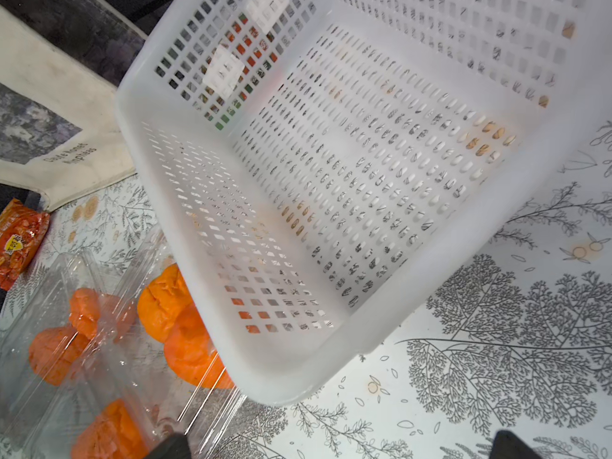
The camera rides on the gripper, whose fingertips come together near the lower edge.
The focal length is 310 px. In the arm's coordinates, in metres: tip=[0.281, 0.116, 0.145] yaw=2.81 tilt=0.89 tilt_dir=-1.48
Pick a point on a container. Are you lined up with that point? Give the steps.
Container: pixel (342, 128)
Going straight down, the gripper lands at: (428, 414)
Gap right in the picture ≈ -0.061 m
Gap up in the picture ≈ 0.237 m
Picture right, in the arm's axes = (cos(yaw), sin(yaw)) = (cos(2.81), sin(2.81)) = (-0.946, 0.326)
Picture up, in the arm's axes = (-sin(yaw), cos(yaw)) = (-0.326, -0.946)
Move = gap right × picture right + gap up × picture up = -0.061 × (-0.946, 0.326) + 0.237 × (-0.326, -0.946) = (-0.020, -0.244) m
New position = tip + move = (0.281, 0.116) + (-0.020, -0.244) = (0.261, -0.128) m
Length of the move = √((-0.020)² + (-0.244)²) = 0.245 m
Lined up (within 0.02 m)? 0.245 ≥ 0.02, so no
